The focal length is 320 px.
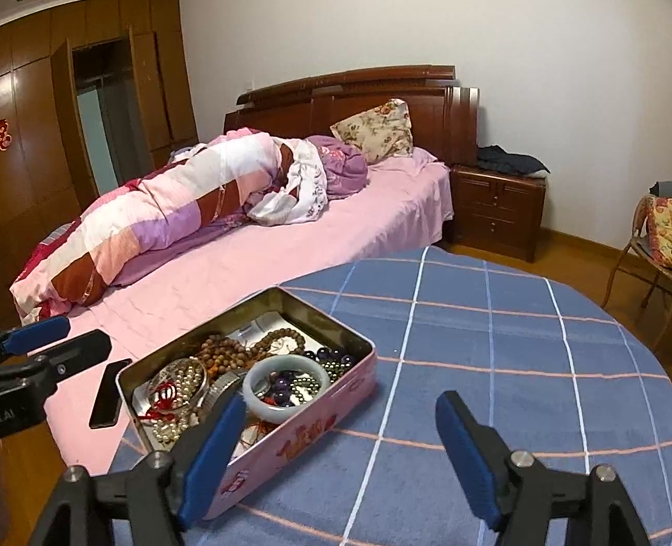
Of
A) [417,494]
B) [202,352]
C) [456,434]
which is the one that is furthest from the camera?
[202,352]

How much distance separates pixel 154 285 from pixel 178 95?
2.768m

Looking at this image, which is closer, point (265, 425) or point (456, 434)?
point (456, 434)

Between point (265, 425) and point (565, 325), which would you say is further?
point (565, 325)

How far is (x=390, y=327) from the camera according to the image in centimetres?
33.5

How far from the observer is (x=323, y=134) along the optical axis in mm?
1978

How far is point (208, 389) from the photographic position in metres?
0.246

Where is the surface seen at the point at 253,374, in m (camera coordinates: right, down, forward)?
(-0.069, 0.084, 0.250)

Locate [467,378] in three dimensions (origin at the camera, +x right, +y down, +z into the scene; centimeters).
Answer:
(12.2, 9.4, 26.4)

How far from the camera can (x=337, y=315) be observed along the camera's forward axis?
1.189ft

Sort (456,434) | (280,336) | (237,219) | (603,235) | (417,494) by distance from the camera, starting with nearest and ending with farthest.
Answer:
(456,434) → (417,494) → (280,336) → (237,219) → (603,235)

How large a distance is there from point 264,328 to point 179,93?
129.61 inches

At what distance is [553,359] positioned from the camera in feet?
0.851

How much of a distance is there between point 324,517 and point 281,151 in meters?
1.208

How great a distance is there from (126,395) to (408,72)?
2.034 meters

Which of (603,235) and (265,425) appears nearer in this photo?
(265,425)

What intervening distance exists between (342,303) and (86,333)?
28.4 centimetres

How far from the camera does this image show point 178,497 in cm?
5.5

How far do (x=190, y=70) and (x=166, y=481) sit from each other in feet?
11.788

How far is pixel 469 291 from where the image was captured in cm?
36.9

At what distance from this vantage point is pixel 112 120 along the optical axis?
243.1 cm

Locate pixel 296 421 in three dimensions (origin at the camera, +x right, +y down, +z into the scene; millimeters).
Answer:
(-27, 101, 200)

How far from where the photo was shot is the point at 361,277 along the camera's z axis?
0.414 m
